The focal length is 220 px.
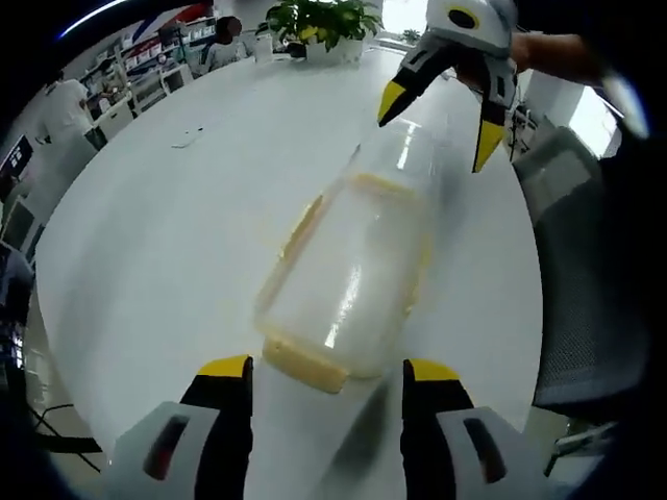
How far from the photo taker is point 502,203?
0.237 m

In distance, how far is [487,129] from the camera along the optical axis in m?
0.122

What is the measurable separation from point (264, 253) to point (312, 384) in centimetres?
11.5

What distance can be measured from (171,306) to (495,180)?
0.452m

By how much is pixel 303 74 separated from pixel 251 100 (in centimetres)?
23.7

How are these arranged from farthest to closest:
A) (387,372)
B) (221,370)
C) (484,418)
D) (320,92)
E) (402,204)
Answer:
(320,92) → (402,204) → (387,372) → (221,370) → (484,418)

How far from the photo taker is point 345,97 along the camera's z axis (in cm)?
36.6

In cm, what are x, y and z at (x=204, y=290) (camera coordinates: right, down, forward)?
(-11.0, 2.8, 17.0)

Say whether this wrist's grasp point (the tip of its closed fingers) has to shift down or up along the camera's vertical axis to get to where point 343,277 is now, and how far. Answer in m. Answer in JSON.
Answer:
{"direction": "up", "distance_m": 0.035}

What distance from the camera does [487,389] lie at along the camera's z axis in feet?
0.428

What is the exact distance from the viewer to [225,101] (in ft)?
1.247

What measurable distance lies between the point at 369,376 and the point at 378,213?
0.490ft

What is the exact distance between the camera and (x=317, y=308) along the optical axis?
16.6 centimetres

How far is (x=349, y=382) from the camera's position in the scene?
0.140 metres

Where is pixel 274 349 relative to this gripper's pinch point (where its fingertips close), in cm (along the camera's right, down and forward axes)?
(-3.7, 1.4, 2.0)

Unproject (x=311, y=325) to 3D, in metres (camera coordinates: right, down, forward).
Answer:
(-0.014, 0.050, 0.159)

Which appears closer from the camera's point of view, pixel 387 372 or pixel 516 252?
pixel 387 372

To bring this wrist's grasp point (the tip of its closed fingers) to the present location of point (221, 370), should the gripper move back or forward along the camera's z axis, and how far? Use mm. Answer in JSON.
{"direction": "back", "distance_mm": 44}

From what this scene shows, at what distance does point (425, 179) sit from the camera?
0.242 m

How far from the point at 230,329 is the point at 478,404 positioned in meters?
0.218

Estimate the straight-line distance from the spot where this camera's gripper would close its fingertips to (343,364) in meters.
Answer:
0.036

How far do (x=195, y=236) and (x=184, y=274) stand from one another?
0.042 metres

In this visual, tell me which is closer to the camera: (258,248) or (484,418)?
(484,418)

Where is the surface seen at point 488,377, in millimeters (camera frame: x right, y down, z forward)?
(139, 105, 135)

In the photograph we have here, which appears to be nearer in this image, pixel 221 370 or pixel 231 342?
pixel 221 370

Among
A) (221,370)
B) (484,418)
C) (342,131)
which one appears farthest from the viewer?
(342,131)

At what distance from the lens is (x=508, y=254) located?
0.643 feet
